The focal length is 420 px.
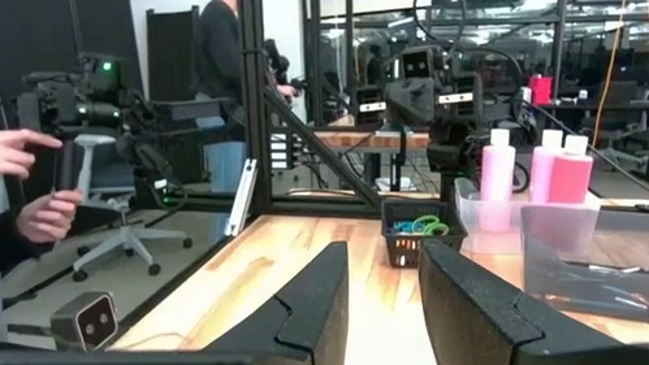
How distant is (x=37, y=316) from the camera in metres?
2.131

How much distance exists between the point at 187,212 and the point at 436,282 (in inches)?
32.97

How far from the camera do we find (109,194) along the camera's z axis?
8.241 feet

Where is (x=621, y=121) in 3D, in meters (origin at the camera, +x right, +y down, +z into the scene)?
(2.961, -0.612, 4.062)

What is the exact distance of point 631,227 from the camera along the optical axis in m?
0.539

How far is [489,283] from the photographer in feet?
0.259

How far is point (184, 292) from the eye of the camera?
528mm

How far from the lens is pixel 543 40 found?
156.05 inches

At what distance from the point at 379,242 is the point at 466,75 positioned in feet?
0.915

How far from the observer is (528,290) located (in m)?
0.475

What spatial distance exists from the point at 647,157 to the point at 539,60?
151.8cm

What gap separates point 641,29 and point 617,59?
355 millimetres

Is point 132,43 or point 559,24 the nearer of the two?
point 132,43

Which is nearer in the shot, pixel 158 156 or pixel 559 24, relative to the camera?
pixel 158 156

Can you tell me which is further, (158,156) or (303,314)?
(158,156)

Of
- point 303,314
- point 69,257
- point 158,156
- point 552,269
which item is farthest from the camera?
point 69,257

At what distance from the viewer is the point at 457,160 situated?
68.3 centimetres

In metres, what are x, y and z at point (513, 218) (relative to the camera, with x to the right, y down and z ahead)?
(0.269, 0.052, 0.589)

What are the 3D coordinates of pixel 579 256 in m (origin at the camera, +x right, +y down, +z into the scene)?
(0.355, 0.103, 0.567)

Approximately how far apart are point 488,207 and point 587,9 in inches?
169.42

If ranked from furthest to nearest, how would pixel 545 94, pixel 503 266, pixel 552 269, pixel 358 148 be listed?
pixel 545 94 > pixel 358 148 > pixel 503 266 > pixel 552 269

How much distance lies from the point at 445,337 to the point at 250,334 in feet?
0.165

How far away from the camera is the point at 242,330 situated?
0.065 meters
